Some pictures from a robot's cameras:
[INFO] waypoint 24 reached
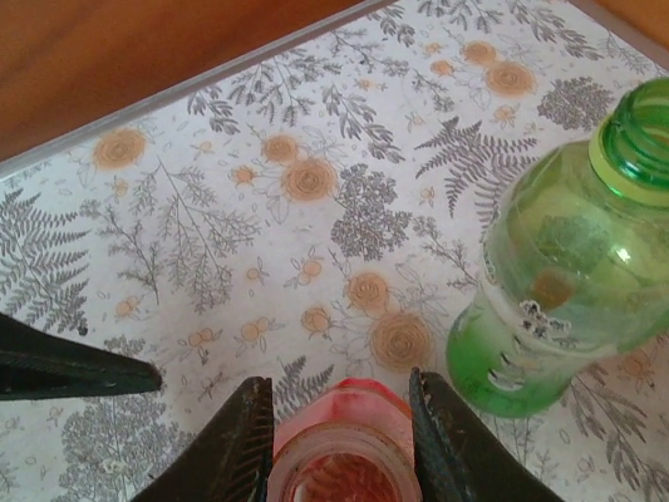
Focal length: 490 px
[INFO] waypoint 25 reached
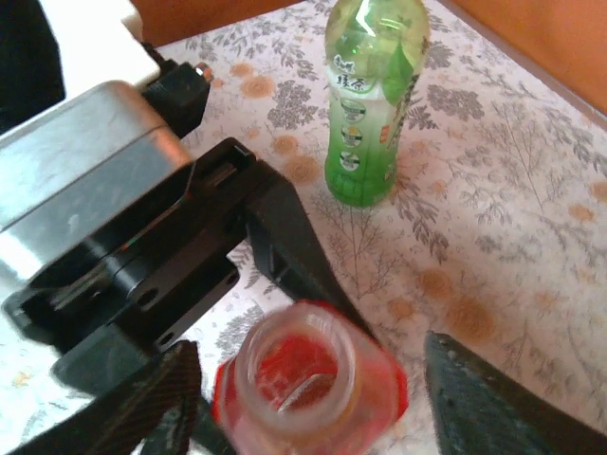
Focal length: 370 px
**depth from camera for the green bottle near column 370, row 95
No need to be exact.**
approx. 24 cm

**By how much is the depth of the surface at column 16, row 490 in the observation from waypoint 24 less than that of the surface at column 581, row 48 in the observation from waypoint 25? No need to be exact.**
14 cm

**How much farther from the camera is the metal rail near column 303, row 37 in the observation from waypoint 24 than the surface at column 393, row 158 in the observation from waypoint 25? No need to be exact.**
15 cm

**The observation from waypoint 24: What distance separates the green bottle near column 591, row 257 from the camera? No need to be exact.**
approx. 14 cm

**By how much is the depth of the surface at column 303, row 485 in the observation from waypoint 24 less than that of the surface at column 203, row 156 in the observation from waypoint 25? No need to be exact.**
4 cm

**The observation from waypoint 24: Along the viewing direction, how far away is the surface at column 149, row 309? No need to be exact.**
approx. 34 cm

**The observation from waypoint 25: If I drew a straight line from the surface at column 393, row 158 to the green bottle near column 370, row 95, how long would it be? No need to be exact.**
approx. 9 cm

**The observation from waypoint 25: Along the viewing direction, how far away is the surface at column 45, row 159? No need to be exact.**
approx. 7 cm

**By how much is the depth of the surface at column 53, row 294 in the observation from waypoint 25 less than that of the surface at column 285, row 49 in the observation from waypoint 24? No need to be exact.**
34 cm

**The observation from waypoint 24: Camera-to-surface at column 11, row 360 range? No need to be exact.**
approx. 13 cm

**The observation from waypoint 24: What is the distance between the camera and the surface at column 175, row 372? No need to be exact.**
approx. 32 cm

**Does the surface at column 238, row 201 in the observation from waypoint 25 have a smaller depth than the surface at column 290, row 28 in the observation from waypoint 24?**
yes

